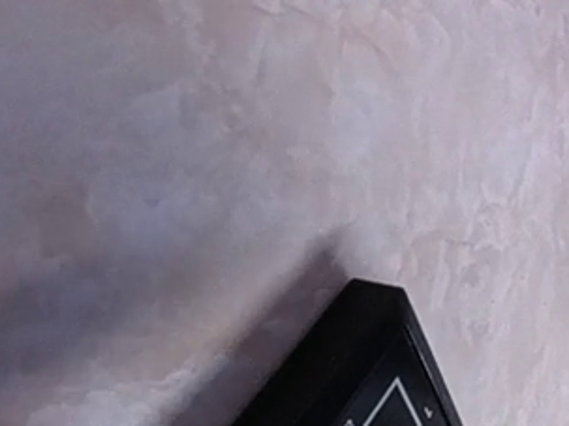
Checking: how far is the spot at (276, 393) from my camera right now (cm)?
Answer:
12.3 cm from the camera.
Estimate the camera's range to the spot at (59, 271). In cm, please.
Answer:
The spot at (59, 271) sits about 9.9 cm away.
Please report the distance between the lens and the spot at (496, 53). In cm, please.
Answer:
Roughly 19.3 cm from the viewpoint.
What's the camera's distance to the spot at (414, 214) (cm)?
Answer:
Close to 16.3 cm.
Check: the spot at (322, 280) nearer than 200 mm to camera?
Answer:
Yes.
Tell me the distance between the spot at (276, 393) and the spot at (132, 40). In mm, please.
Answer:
Around 70 mm.
